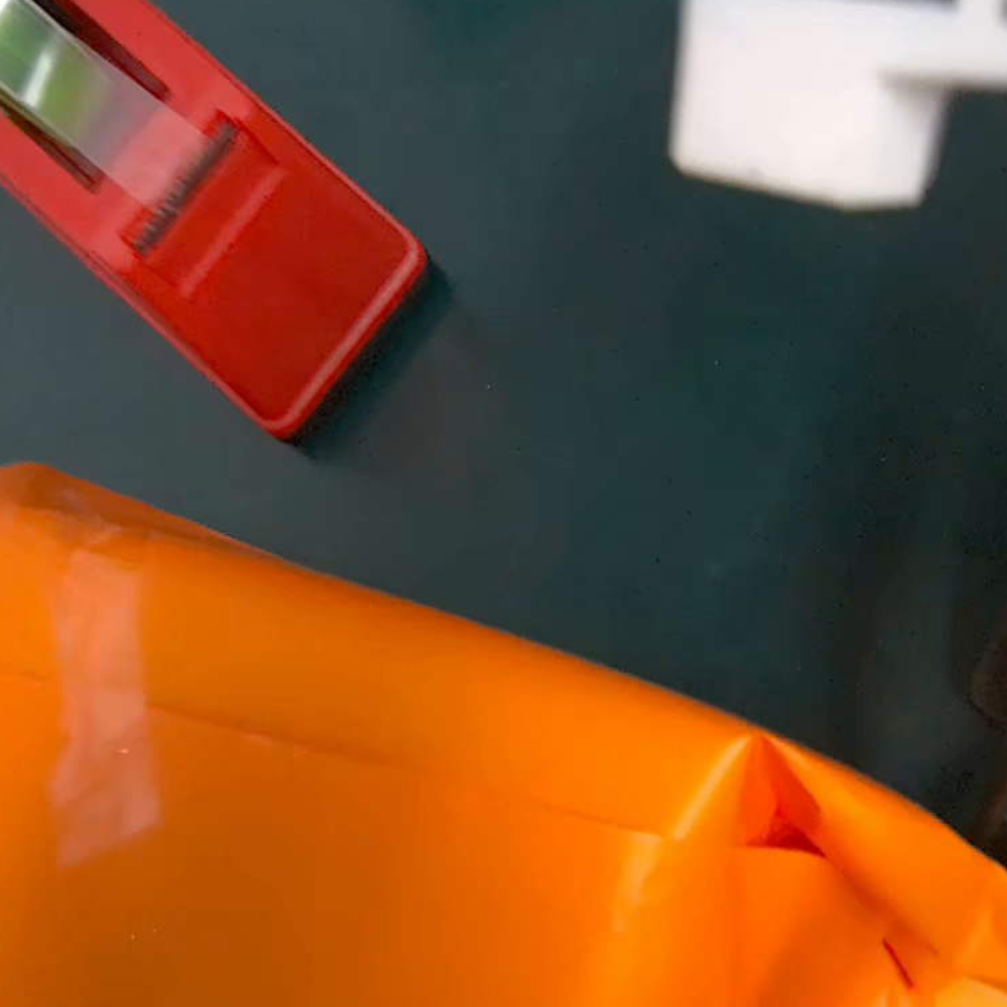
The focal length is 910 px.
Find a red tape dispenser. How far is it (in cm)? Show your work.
Pixel: (200, 205)
Endpoints: (48, 226), (203, 52)
Size in the image = √((203 − 48)² + (226 − 52)²) = 233 px
Actual size ≈ 4.9 cm
Depth = focal length × actual size ÷ size in the image = 910 × 4.9 ÷ 233 = 19.1 cm
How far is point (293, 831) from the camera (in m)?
0.126
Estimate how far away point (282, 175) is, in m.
0.198
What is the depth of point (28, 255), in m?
0.280
